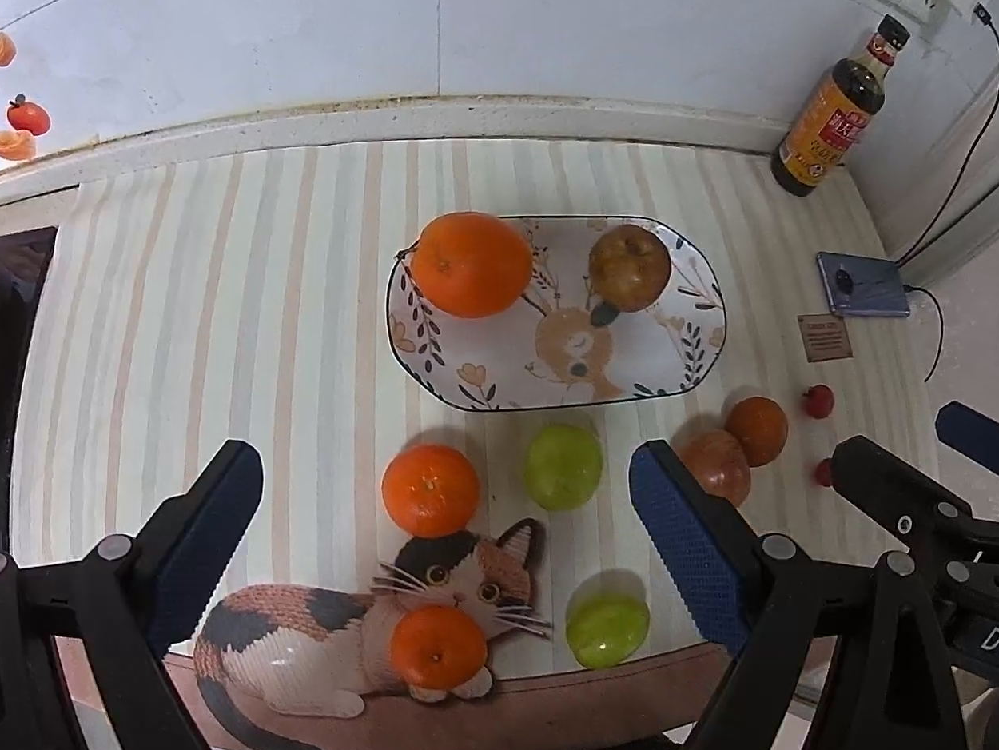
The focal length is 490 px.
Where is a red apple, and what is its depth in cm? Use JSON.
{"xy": [720, 466], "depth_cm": 28.4}
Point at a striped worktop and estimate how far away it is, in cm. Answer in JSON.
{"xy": [296, 322], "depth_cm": 38.8}
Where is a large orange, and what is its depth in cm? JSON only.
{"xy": [472, 264], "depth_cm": 32.3}
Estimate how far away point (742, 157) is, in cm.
46.9
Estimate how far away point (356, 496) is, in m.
0.33
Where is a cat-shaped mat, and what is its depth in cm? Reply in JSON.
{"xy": [312, 634], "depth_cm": 29.0}
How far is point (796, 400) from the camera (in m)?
0.36
